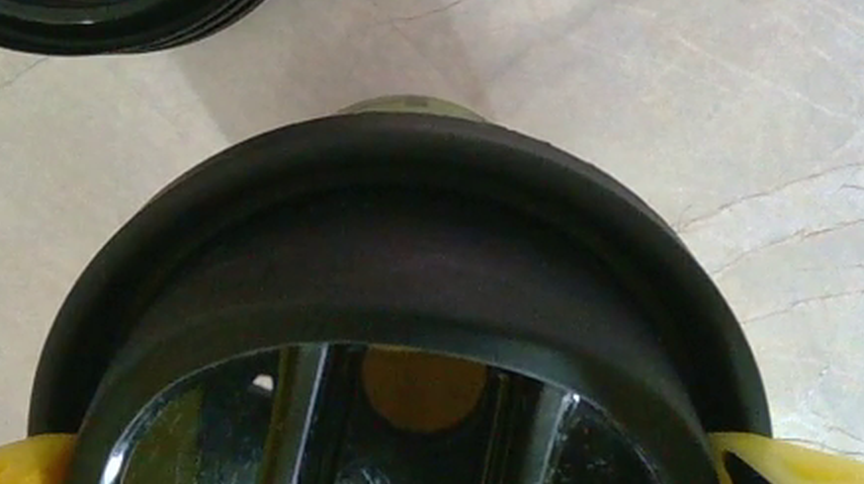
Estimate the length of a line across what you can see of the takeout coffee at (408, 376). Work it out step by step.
Actual size: about 8.6 cm
Edges: (36, 376), (758, 376)
Size in the image = 758 - 36 = 722 px
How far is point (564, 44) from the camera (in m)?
0.18
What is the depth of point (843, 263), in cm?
19.6
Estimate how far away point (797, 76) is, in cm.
18.4
